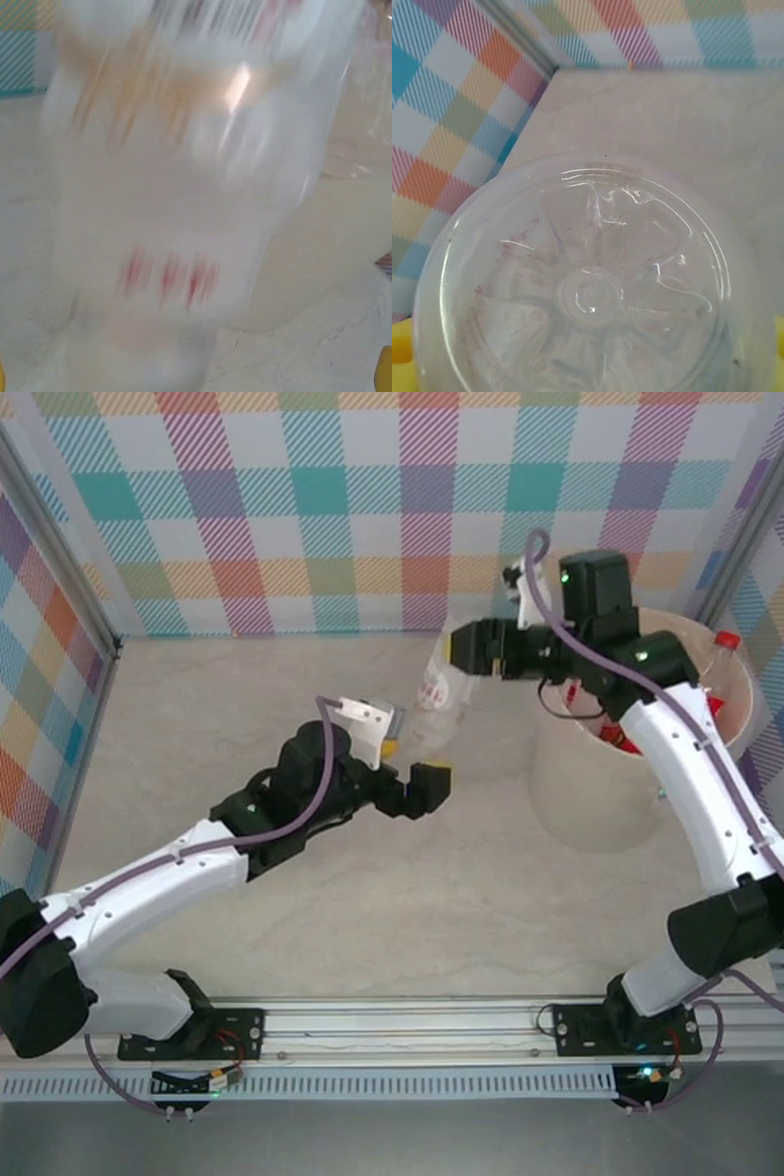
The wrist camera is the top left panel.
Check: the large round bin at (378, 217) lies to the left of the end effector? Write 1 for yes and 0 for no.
0
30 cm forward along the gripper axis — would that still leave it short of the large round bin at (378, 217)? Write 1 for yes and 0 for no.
0
